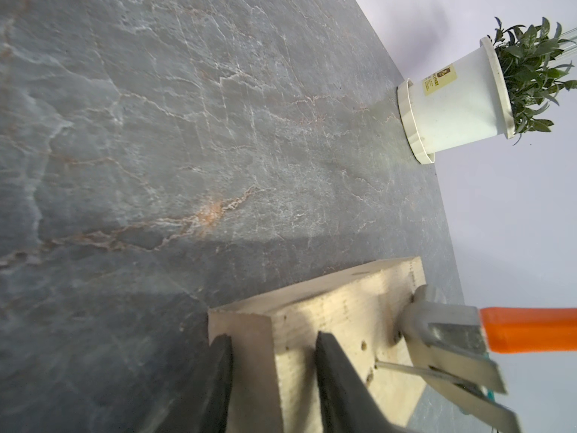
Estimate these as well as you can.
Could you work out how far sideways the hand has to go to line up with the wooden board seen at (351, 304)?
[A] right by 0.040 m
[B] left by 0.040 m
A
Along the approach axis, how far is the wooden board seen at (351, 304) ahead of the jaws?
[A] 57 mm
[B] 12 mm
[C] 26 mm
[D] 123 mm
C
